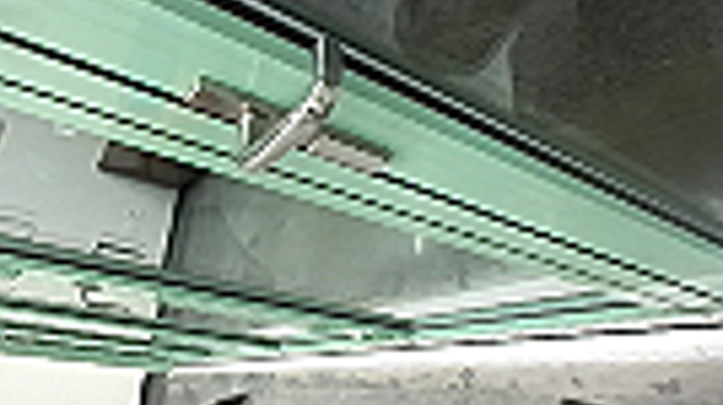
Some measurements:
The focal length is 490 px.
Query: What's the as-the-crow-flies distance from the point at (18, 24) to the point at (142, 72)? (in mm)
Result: 85 mm.
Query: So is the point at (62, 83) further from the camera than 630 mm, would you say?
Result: No.
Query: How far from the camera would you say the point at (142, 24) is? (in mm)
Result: 320 mm.
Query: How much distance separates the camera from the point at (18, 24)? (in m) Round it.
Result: 0.32 m.
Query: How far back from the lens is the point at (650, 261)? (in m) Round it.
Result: 0.76 m.
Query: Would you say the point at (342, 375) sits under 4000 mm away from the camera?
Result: Yes.
